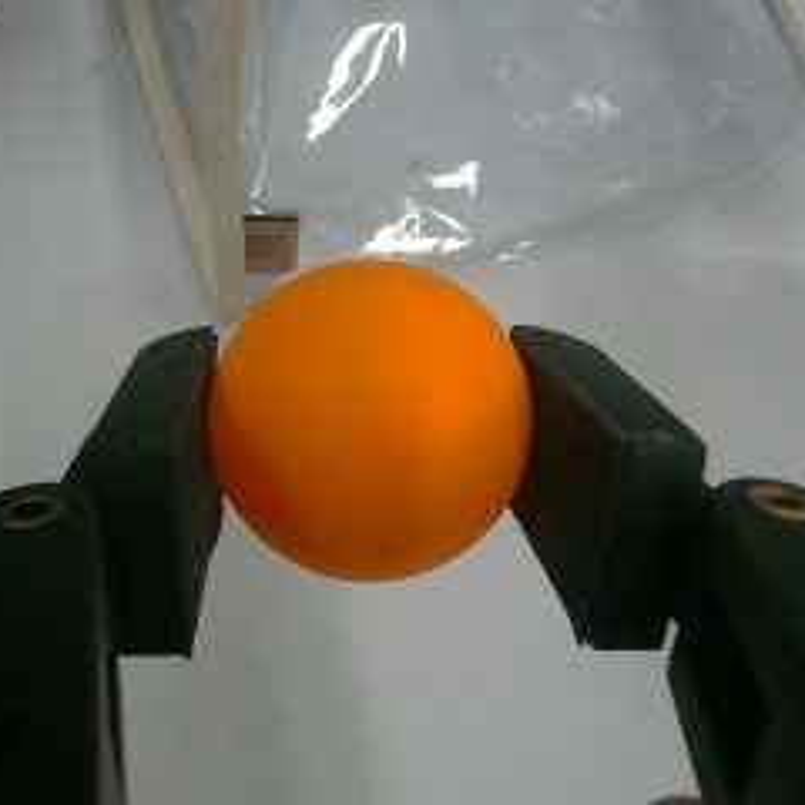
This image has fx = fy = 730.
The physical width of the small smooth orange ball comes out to 4.1 cm.
